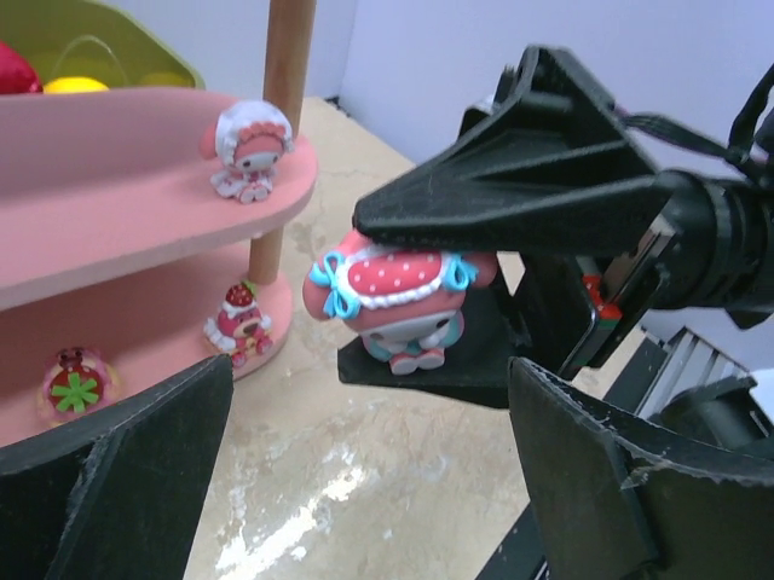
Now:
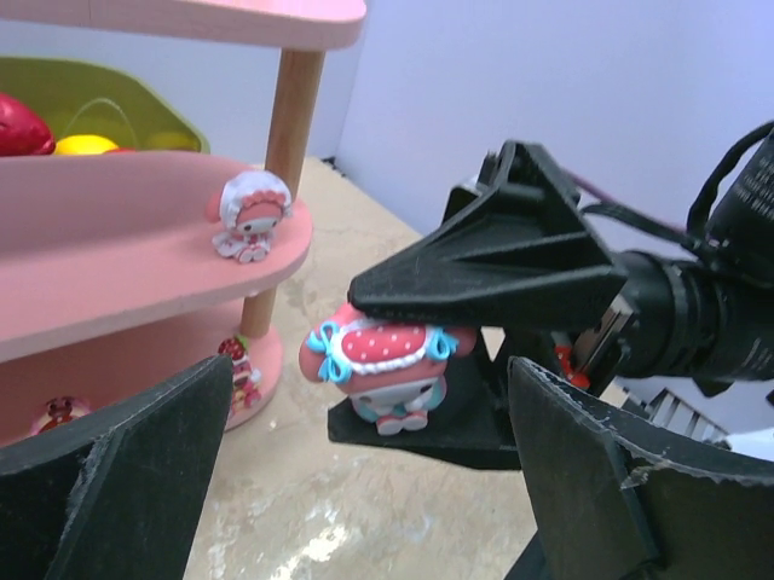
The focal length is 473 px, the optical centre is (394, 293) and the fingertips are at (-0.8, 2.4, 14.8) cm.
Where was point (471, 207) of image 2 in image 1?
[489, 120]
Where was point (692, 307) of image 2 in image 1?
[736, 229]
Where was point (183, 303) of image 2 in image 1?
[183, 247]
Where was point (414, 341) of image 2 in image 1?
[428, 270]
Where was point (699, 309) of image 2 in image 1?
[744, 232]
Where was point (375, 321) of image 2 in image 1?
[385, 249]
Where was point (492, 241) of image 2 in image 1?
[515, 156]
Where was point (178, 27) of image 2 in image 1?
out of view
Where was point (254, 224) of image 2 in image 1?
[253, 159]
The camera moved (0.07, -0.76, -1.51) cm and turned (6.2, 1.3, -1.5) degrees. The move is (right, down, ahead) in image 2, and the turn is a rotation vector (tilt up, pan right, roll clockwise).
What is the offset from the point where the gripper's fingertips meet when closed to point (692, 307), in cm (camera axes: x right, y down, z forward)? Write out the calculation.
Match in image 1: (736, 229)
Lens distortion: small
Without the rotation = (736, 229) rotated by (-6.2, -1.3, 1.5) degrees = (718, 290)
Parallax in x = 718 − 692 = 26 px
Pixels from centre = 718 − 394 = 324 px
Depth = (focal length × move right − pixels from centre × move ahead) ÷ parallax = (473 × 0.07 − 324 × (-1.51)) ÷ 26 = (33.11 − (-489.24)) ÷ 26 = 522.35 ÷ 26 = 20.1 cm
Right of the camera = (x − centre x) × depth ÷ focal length = (692 − 394) × 20.1 ÷ 473 = 12.7 cm
Down from the camera = (y − centre y) × depth ÷ focal length = (307 − 293) × 20.1 ÷ 473 = 0.6 cm
Offset = (right, down, depth) − fingertips = (12.7, 0.6, 20.1) − (-0.8, 2.4, 14.8) = (13.5, -1.8, 5.3) cm
Between the fingers? no
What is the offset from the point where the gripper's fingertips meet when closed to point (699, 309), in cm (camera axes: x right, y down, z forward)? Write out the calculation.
Match in image 1: (744, 232)
Lens distortion: small
Without the rotation = (744, 232) rotated by (-6.2, -1.3, 1.5) degrees = (726, 293)
Parallax in x = 726 − 699 = 27 px
Pixels from centre = 726 − 394 = 332 px
Depth = (focal length × move right − pixels from centre × move ahead) ÷ parallax = (473 × 0.07 − 332 × (-1.51)) ÷ 27 = (33.11 − (-501.32)) ÷ 27 = 534.43 ÷ 27 = 19.8 cm
Right of the camera = (x − centre x) × depth ÷ focal length = (699 − 394) × 19.8 ÷ 473 = 12.8 cm
Down from the camera = (y − centre y) × depth ÷ focal length = (309 − 293) × 19.8 ÷ 473 = 0.7 cm
Offset = (right, down, depth) − fingertips = (12.8, 0.7, 19.8) − (-0.8, 2.4, 14.8) = (13.6, -1.7, 5.0) cm
Between the fingers? no
